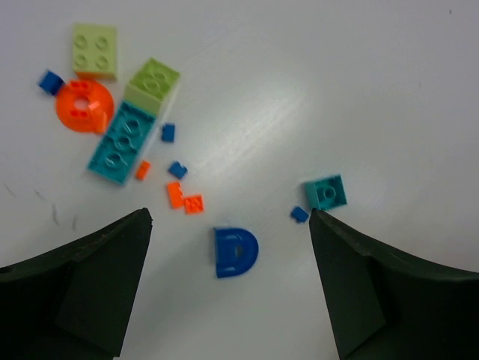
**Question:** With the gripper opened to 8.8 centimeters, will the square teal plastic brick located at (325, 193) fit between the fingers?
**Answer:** yes

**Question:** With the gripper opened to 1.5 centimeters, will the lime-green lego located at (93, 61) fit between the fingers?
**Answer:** no

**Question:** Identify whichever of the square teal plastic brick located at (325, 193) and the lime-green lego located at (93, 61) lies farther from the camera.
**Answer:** the square teal plastic brick

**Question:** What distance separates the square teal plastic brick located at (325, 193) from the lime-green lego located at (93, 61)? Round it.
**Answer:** 24 centimeters

